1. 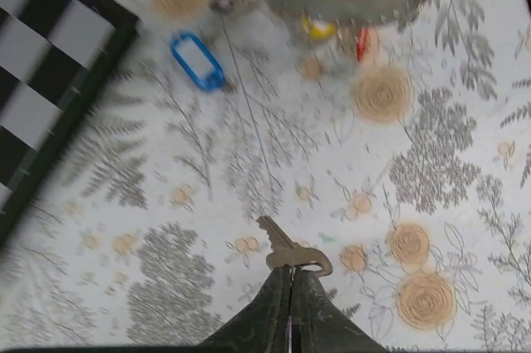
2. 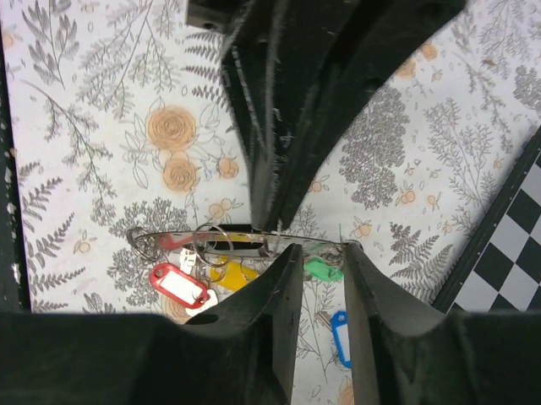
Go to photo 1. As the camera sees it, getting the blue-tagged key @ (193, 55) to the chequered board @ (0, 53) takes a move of 0.145 meters to the left, 0.004 meters up and 0.005 meters forward.
